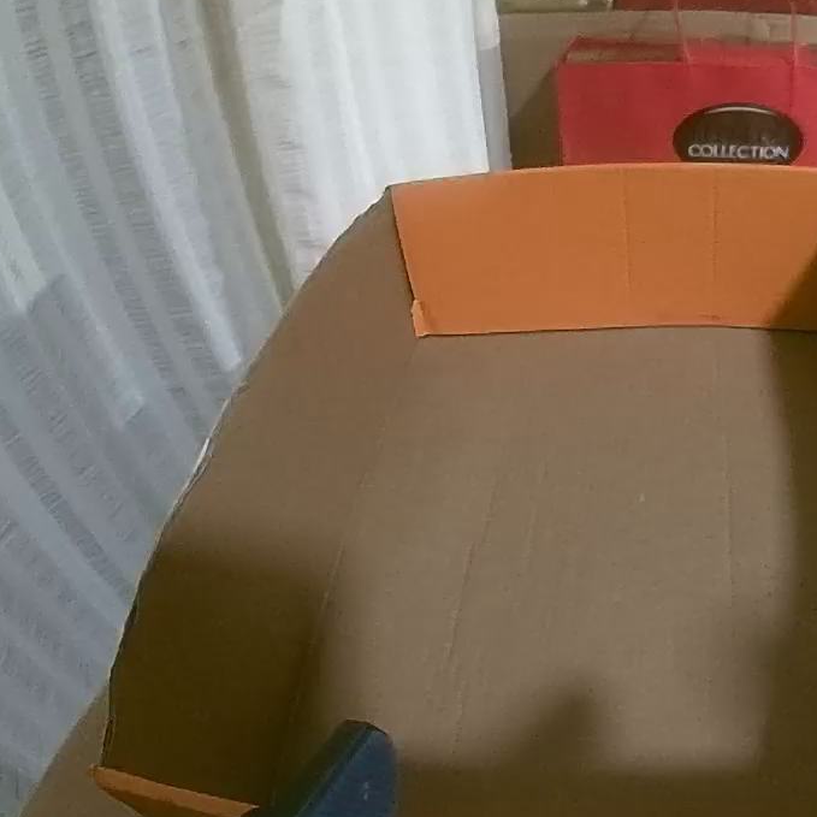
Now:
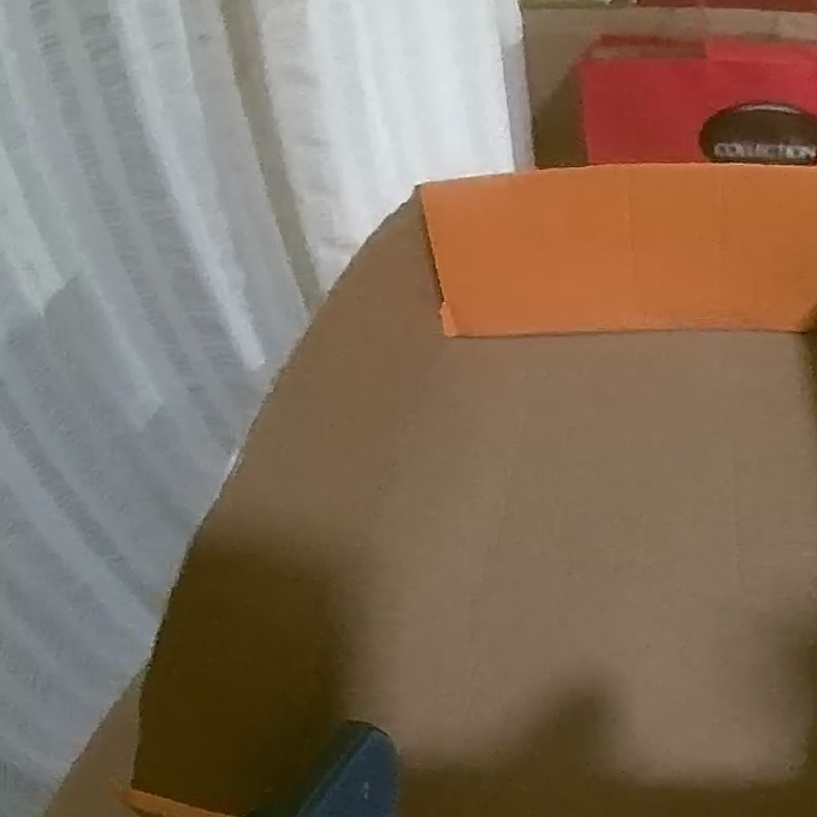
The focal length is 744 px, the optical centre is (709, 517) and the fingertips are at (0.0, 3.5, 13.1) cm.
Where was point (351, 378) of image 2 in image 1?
[321, 376]
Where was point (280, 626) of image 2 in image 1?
[255, 619]
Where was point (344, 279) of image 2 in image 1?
[313, 280]
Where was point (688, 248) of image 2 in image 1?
[654, 247]
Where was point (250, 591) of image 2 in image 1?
[222, 584]
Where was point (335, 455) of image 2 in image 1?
[305, 451]
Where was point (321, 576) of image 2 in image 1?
[296, 571]
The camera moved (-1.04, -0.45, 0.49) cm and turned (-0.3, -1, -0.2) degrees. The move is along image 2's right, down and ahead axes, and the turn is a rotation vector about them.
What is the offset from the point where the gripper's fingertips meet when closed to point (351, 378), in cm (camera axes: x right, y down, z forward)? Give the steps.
In image 1: (321, 376)
Lens distortion: too large to triangulate
Estimated depth ≈ 27.1 cm
Right of the camera ≈ -14.4 cm
Down from the camera ≈ -5.6 cm
Offset = (right, down, depth) − fingertips = (-14.4, -5.6, 27.1) − (0.0, 3.5, 13.1) = (-14.4, -9.1, 14.0) cm
Is that point where the fingertips would close? no
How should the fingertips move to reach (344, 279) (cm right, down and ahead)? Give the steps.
In image 1: (313, 280)
Lens distortion: too large to triangulate
Estimated depth ≈ 26.3 cm
Right of the camera ≈ -14.7 cm
Down from the camera ≈ -9.6 cm
Offset = (right, down, depth) − fingertips = (-14.7, -9.6, 26.3) − (0.0, 3.5, 13.1) = (-14.7, -13.1, 13.2) cm
Is that point where the fingertips would close? no
